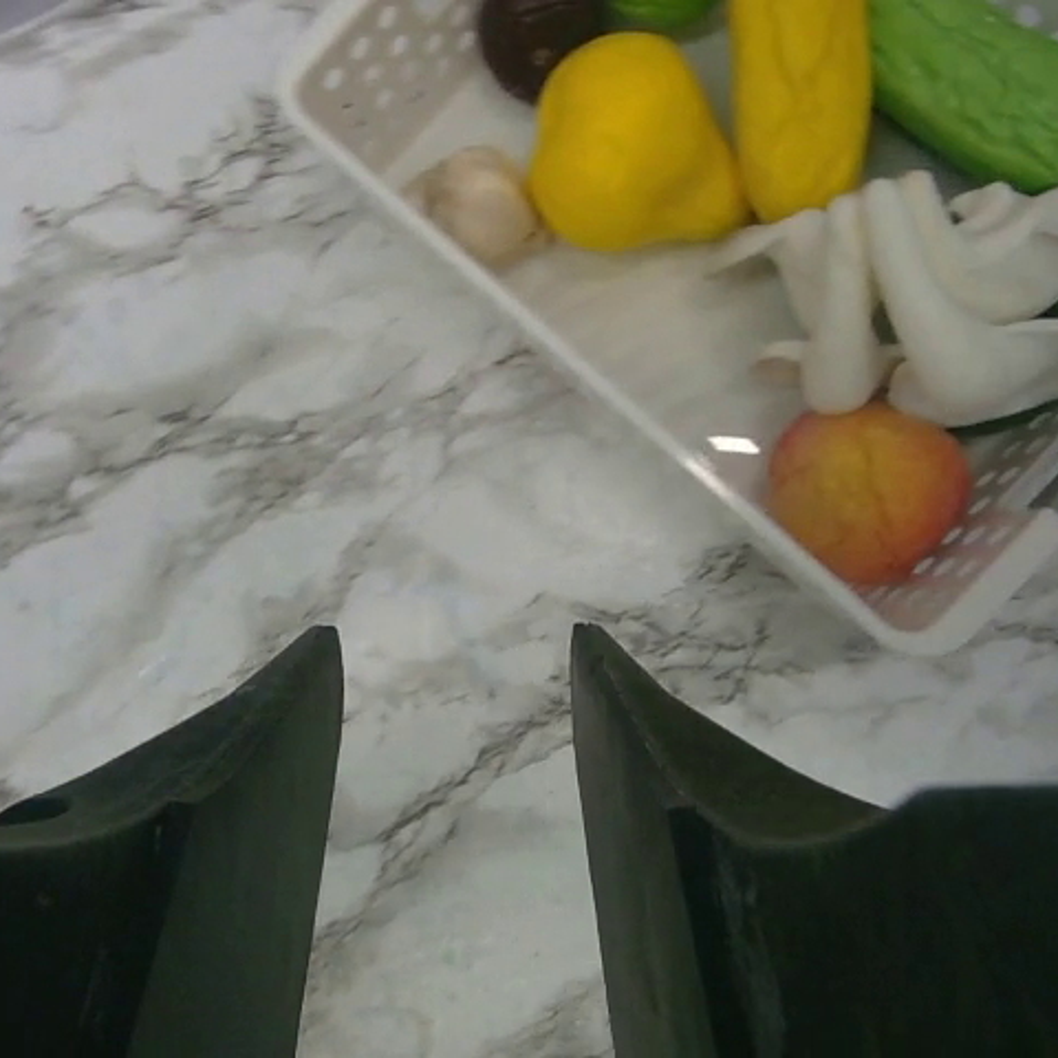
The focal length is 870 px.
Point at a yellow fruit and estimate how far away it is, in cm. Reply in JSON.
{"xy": [627, 146], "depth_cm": 30.2}
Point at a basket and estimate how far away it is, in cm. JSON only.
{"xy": [366, 69], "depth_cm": 32.0}
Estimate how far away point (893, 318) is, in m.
0.259
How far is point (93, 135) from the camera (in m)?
0.394
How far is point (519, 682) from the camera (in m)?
0.359
